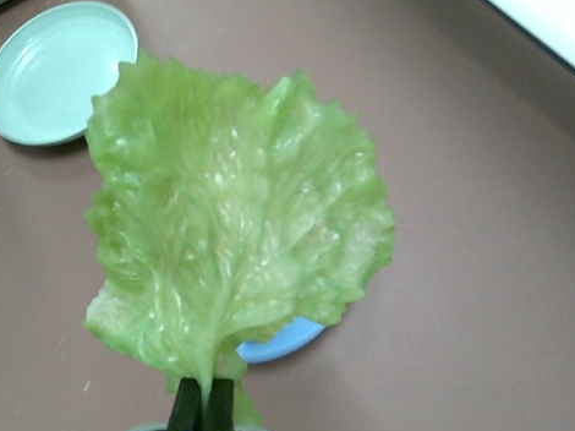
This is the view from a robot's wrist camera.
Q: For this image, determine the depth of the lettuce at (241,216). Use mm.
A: approximately 144 mm
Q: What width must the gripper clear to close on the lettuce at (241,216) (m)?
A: approximately 0.095 m
